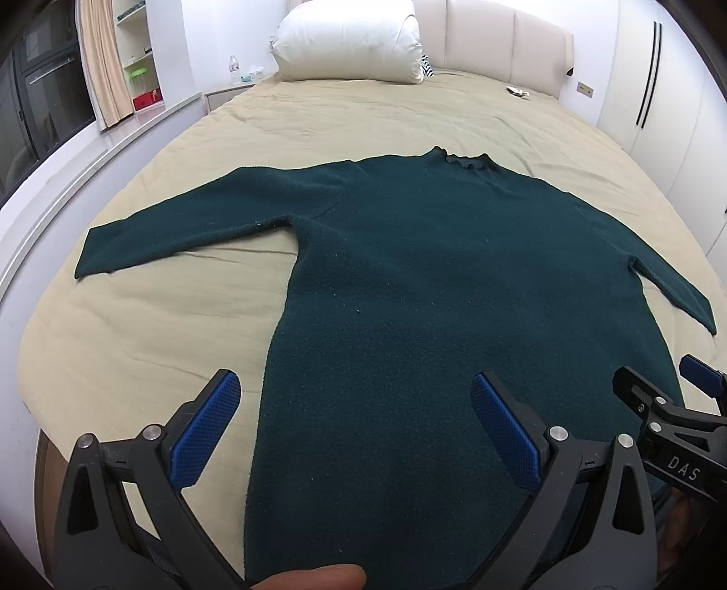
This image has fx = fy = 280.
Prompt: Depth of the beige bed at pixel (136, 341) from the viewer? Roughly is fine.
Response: Around 24 cm.

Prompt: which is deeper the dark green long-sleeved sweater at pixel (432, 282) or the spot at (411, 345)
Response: The dark green long-sleeved sweater at pixel (432, 282).

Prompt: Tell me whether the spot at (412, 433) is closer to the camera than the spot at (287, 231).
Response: Yes.

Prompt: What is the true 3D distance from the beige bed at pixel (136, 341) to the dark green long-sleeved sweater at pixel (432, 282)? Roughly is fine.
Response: Around 34 cm.

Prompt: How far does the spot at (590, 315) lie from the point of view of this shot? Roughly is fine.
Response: Around 26 cm.

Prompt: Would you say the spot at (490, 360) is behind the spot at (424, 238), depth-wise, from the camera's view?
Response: No.

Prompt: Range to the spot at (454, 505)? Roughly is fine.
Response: Around 16 cm.

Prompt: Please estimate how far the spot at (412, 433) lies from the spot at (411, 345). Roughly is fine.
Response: Around 8 cm.

